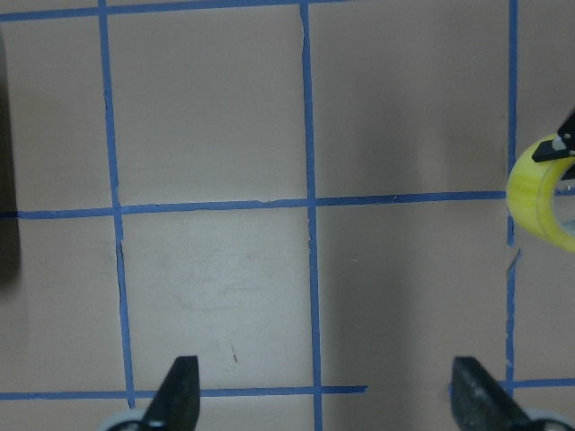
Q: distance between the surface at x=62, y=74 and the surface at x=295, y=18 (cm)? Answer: 28.5 cm or so.
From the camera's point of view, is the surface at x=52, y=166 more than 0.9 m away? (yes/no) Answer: No
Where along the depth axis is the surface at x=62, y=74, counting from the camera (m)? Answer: Looks like 0.502 m.
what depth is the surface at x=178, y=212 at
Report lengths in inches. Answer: About 20.6 in from the camera.
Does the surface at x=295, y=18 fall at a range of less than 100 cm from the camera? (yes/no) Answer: Yes
